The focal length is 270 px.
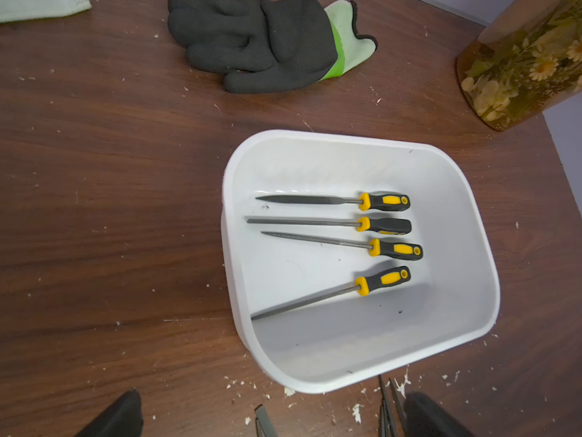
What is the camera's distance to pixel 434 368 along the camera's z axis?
0.282 metres

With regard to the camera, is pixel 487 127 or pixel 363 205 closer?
pixel 363 205

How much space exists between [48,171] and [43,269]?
6.6cm

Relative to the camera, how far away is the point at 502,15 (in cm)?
44.7

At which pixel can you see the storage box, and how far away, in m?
(362,338), 0.240 m

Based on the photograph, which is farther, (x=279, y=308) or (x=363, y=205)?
(x=363, y=205)

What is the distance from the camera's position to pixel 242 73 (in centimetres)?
26.0

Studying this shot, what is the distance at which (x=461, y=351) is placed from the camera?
306 millimetres

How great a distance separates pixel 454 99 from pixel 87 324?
0.535 m

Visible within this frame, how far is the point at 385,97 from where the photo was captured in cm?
37.7

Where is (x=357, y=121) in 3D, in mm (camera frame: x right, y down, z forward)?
(77, -105, 339)

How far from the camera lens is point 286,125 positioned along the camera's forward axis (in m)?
0.287

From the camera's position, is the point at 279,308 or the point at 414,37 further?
the point at 414,37

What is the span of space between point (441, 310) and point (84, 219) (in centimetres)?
32.0

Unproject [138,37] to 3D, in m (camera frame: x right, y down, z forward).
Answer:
(-0.136, -0.148, 0.242)

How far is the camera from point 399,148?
24.9 cm

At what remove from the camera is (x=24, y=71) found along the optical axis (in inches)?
7.55

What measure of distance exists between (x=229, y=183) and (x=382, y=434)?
0.791ft
